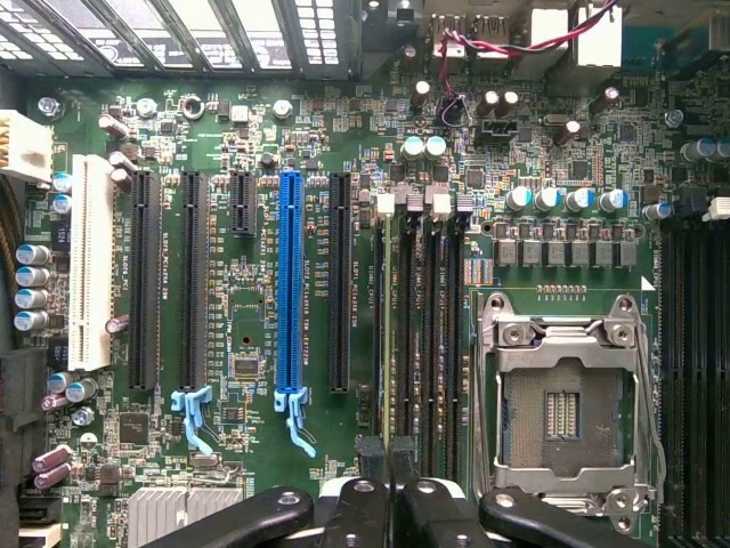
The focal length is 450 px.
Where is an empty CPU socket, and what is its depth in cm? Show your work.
Location: (566, 400)
Edges: (561, 317), (571, 495)
Apparent span = √((571 − 561)² + (495 − 317)²) = 178 px
Actual span ≈ 7.5 cm
Distance from the camera = focal length × actual span ÷ apparent span = 450 × 7.5 ÷ 178 = 19.0 cm
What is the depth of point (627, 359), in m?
0.188
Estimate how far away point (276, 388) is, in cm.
18.5
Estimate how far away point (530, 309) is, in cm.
19.5
